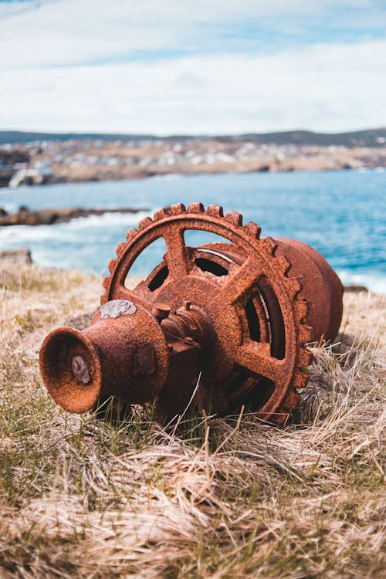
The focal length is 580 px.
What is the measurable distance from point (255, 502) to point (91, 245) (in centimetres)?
2620

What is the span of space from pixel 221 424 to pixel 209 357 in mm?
372

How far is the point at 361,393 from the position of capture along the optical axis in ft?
12.6

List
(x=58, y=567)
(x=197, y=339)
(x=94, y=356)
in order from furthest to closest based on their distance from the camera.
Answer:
(x=197, y=339)
(x=94, y=356)
(x=58, y=567)

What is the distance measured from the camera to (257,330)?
136 inches

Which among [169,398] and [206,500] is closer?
[206,500]

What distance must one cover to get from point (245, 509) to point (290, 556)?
0.31 metres

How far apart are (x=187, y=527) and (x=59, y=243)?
88.4 ft

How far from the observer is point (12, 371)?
4195mm

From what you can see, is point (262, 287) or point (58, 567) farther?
point (262, 287)

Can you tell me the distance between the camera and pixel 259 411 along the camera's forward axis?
3.28 metres

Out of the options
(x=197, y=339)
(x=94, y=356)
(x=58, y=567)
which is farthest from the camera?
(x=197, y=339)

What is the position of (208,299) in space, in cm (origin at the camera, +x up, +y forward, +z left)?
(-6, 323, -8)

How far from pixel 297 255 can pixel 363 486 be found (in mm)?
1788

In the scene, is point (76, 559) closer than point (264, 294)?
Yes

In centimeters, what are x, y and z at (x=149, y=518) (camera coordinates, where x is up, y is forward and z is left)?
(-93, 235, 18)

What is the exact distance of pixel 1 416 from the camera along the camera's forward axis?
10.8 feet

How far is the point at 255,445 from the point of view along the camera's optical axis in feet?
9.89

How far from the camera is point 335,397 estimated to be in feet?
11.8

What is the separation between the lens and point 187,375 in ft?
9.95

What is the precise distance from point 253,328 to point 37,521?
1614 mm

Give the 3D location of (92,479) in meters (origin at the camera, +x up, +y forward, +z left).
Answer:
(-0.87, 2.64, 0.46)

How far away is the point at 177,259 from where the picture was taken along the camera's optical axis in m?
3.42
